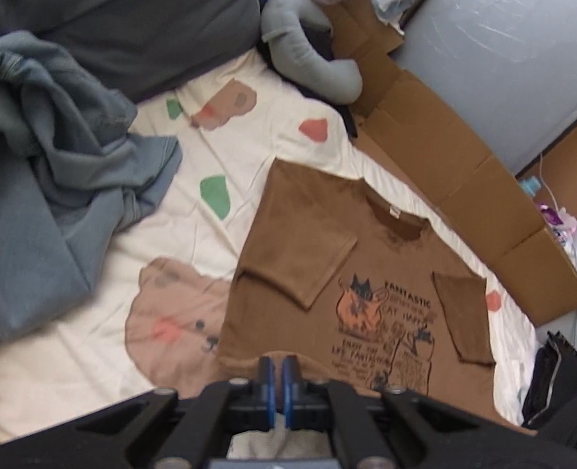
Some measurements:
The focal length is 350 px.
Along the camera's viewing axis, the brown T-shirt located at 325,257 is 21 in out.
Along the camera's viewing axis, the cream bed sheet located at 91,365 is 12 in out.
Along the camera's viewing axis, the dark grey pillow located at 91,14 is 14 in out.
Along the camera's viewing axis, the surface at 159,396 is 3 in out.
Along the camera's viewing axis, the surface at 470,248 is 32 in out.
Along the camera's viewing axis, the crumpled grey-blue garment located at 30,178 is 12 in out.
